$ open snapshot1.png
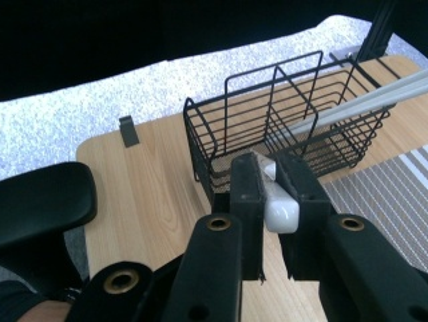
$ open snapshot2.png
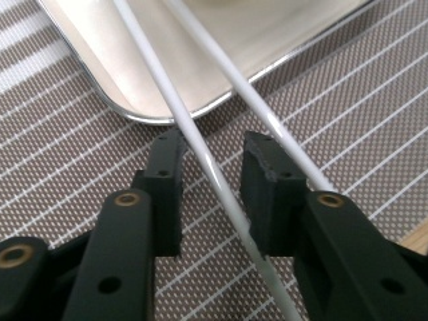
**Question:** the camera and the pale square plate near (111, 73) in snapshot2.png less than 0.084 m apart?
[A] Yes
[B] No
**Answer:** B

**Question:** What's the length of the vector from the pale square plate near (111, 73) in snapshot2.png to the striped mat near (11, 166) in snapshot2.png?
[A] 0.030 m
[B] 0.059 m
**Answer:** B

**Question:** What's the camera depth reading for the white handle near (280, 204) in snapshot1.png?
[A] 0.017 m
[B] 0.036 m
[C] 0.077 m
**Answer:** C

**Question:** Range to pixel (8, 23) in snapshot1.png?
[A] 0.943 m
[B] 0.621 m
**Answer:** A

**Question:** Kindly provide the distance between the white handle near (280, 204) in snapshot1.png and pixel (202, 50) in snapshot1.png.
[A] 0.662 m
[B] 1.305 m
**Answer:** B

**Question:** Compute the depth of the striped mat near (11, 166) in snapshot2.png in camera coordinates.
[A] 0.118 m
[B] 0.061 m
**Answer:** A

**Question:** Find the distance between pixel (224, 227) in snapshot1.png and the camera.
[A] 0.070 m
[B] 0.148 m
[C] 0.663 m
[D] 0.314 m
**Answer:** A

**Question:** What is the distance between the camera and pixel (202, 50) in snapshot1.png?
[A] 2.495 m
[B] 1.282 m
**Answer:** B

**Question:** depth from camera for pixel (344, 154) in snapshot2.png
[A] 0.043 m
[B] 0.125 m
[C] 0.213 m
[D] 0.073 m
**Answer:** B

